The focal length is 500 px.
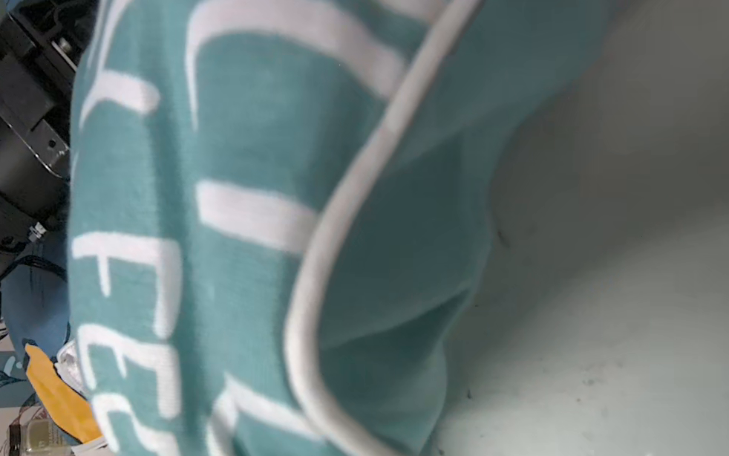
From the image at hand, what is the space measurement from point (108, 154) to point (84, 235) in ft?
0.045

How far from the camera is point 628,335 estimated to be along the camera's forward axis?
0.573 feet

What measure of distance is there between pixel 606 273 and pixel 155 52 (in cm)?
15.7

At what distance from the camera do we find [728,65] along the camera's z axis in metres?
0.166

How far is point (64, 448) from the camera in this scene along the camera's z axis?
0.586 metres

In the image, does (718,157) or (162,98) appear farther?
(718,157)

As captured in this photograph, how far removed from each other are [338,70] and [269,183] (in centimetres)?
1.5

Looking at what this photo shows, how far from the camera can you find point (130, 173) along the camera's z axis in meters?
0.069

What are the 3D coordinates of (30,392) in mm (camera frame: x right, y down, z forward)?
(-533, 244, 684)

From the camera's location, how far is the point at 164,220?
2.65 inches

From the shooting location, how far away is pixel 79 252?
0.076 metres

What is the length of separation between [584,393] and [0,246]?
0.835 ft

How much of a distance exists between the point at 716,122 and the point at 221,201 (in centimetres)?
15.2

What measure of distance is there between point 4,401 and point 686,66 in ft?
2.818

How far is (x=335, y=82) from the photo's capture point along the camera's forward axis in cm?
6.4

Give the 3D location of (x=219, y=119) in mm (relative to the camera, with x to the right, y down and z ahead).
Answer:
(-19, -13, 64)

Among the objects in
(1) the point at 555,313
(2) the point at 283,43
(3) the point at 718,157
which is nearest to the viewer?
(2) the point at 283,43

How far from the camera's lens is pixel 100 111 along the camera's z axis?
7.2 cm

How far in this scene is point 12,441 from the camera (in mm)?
545

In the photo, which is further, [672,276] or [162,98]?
[672,276]

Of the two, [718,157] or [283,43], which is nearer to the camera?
[283,43]

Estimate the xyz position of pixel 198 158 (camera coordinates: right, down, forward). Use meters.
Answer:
(-0.023, -0.009, 0.066)

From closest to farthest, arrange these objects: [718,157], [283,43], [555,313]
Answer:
[283,43]
[718,157]
[555,313]
